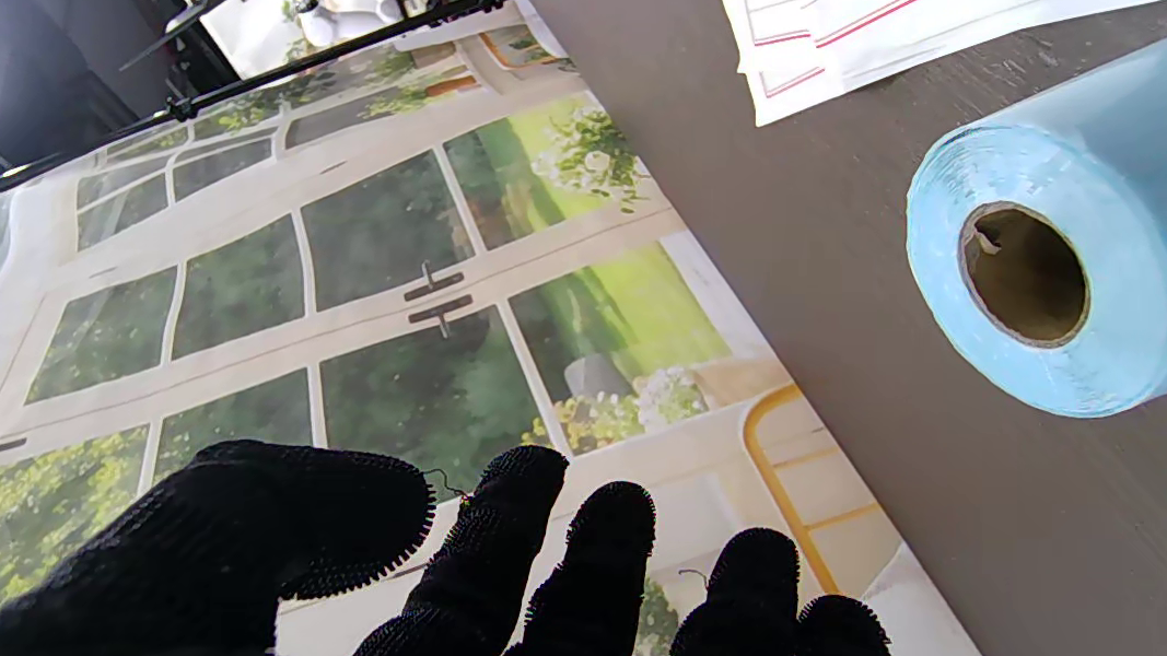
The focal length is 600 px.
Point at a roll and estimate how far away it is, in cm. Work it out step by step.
Position in the image: (1064, 273)
Edges: (1066, 82), (1066, 416)
Size in the image = 416 − 82 = 334 px
Real size ≈ 8.8 cm
Depth = focal length × real size / size in the image = 600 × 8.8 / 334 = 15.8 cm
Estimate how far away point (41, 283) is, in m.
0.858
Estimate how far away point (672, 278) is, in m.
0.606
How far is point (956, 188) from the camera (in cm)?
17.2
